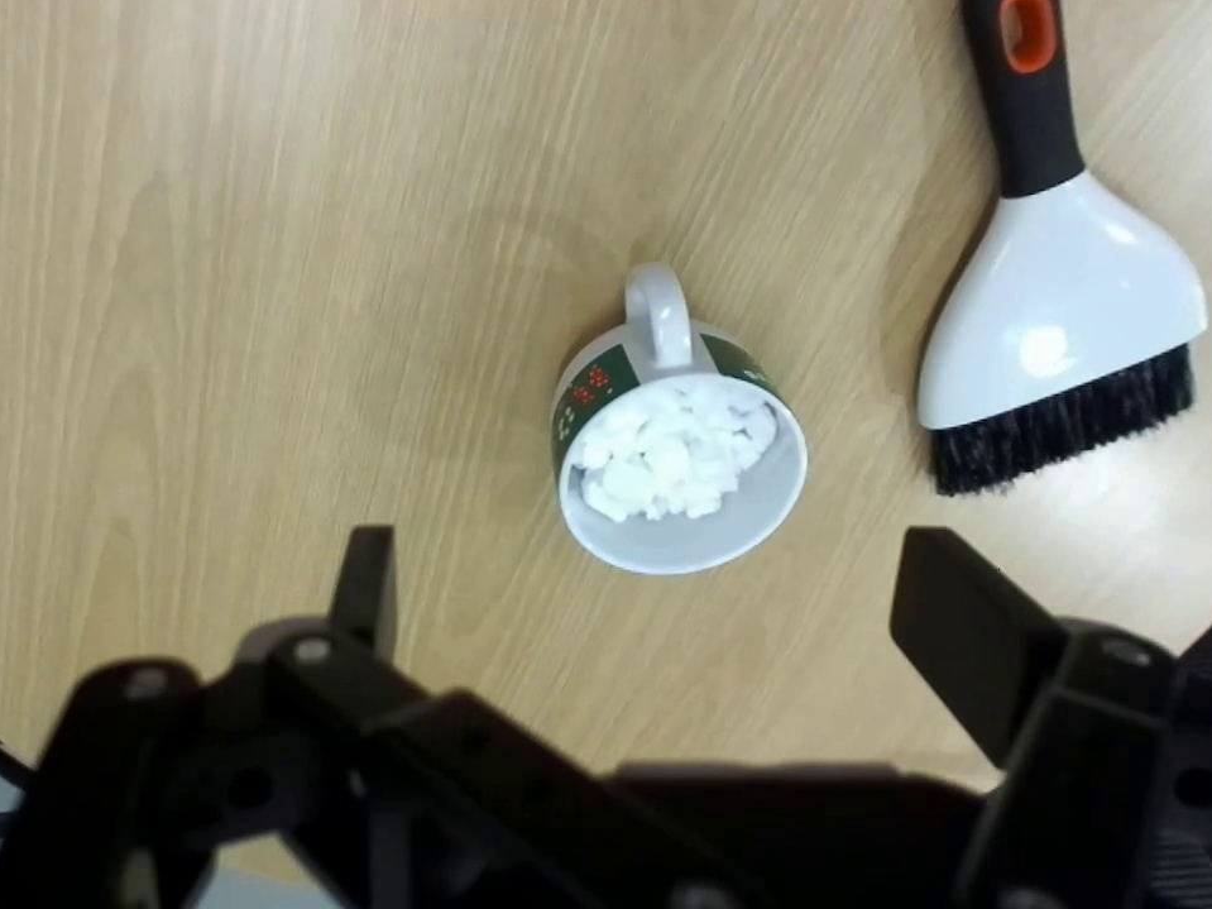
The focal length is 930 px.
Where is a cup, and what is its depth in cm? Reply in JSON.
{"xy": [660, 348], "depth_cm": 41.7}
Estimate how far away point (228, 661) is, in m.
0.629
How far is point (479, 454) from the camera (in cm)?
54.1
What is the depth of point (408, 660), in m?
0.637
